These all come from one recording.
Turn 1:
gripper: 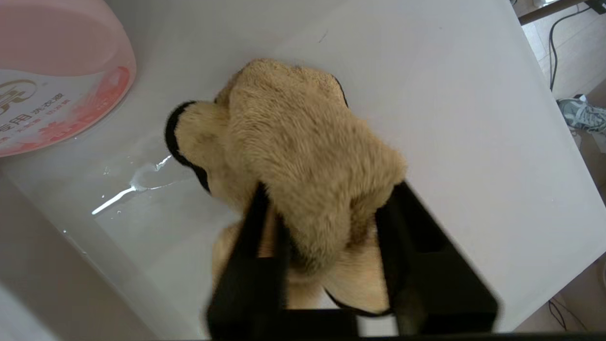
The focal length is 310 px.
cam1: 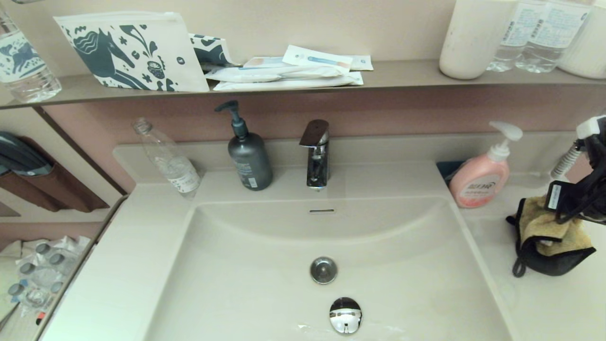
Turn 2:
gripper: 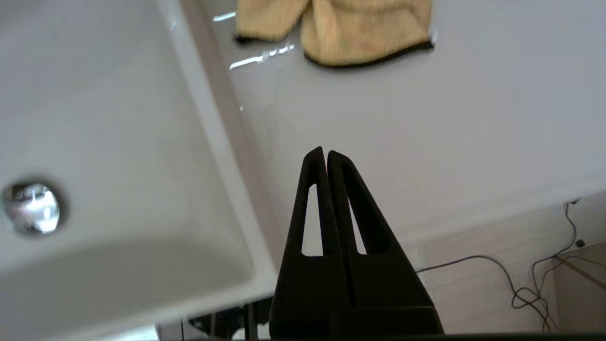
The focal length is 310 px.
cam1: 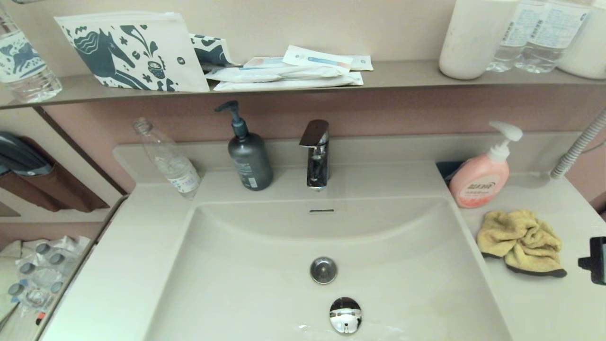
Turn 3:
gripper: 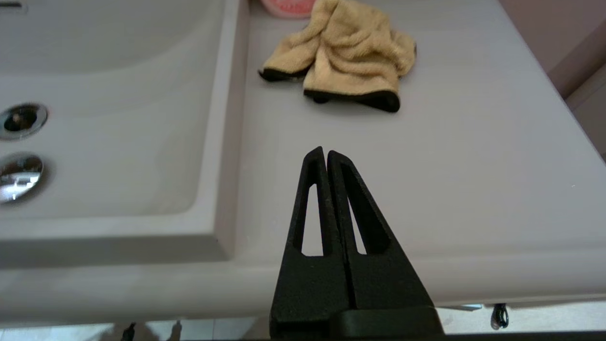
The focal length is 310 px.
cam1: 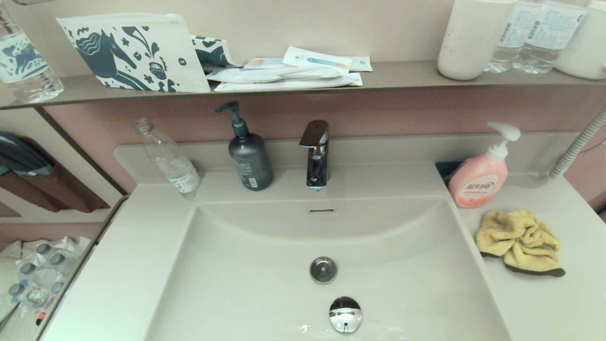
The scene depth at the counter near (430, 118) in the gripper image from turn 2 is twenty-eight centimetres.
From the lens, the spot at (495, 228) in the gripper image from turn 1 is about twenty-seven centimetres away.
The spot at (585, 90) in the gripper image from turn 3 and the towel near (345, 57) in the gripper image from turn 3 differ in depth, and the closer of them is the towel near (345, 57) in the gripper image from turn 3.
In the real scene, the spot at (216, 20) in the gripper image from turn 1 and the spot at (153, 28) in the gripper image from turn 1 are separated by four centimetres, point to point.
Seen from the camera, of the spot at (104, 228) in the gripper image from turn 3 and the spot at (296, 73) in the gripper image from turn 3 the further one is the spot at (296, 73) in the gripper image from turn 3.
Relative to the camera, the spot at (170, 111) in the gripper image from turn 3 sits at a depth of thirty-seven centimetres.
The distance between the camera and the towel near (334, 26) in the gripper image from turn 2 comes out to twenty-five centimetres.
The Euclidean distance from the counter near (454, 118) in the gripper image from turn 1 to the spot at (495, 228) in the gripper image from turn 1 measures ten centimetres.
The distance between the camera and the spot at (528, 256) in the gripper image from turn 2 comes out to one hundred twenty-three centimetres.
